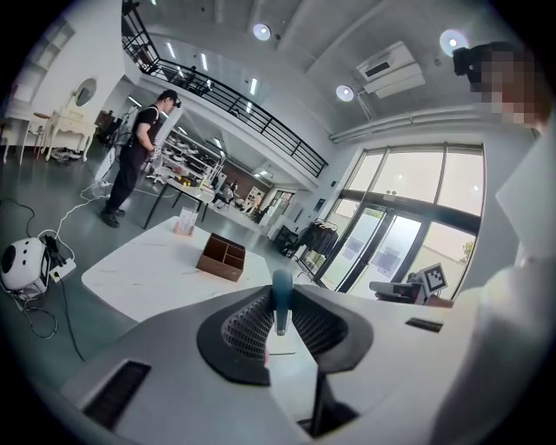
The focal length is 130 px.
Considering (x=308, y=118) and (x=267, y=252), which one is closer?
(x=267, y=252)

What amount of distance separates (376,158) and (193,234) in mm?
4806

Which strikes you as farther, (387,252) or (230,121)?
(230,121)

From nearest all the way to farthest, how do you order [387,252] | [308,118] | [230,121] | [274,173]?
[387,252] < [230,121] < [308,118] < [274,173]

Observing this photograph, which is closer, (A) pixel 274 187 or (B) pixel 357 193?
(B) pixel 357 193

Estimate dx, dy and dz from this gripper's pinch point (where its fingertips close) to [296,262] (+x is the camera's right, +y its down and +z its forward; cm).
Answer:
(52.5, 120.1, 384.4)

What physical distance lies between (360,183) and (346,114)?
2.85m

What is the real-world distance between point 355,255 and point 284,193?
4.04 meters

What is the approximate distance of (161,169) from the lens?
300.6cm

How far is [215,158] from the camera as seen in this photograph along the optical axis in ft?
12.72

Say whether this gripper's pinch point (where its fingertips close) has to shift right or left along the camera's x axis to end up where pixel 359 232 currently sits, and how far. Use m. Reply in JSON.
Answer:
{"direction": "right", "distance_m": 1.892}

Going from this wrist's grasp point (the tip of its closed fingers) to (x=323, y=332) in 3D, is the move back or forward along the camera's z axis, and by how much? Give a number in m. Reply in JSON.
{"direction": "back", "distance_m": 0.045}

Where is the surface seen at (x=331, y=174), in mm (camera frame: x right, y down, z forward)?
(1815, -1657, 4279)

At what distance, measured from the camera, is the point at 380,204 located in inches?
101.66

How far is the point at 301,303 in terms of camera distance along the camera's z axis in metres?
0.09

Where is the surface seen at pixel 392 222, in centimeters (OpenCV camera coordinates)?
(234.4, 1.0, 224.8)

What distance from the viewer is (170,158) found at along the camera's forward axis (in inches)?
125.42

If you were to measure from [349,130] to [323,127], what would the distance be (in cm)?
105.6

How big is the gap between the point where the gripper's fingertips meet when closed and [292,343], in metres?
0.48

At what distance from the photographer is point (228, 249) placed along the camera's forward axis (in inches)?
24.09

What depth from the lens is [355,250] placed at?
107.11 inches

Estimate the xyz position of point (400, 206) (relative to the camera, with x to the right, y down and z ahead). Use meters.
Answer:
(2.499, -0.315, 2.158)

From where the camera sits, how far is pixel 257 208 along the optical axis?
6.29 metres

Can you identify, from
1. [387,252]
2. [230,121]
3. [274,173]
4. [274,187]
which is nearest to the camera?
[387,252]

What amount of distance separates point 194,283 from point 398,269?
9.456 ft

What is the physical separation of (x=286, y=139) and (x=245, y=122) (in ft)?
4.88

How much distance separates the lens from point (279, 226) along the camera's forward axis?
182.09 inches
